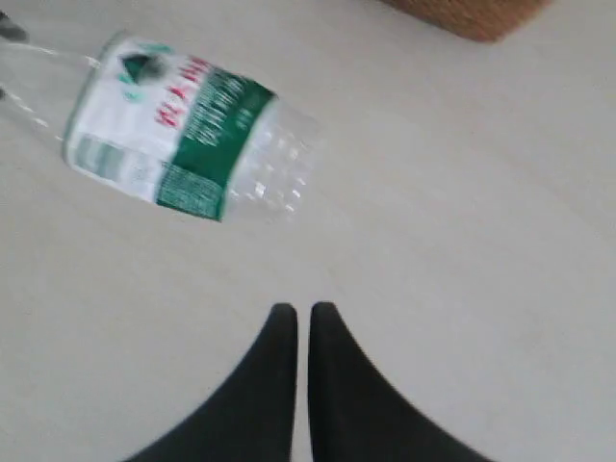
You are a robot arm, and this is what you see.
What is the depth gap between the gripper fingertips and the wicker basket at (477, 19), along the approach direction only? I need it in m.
0.23m

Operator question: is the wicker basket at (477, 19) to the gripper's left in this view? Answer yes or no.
no

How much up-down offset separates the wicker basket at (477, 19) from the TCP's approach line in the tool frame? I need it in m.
0.08m up

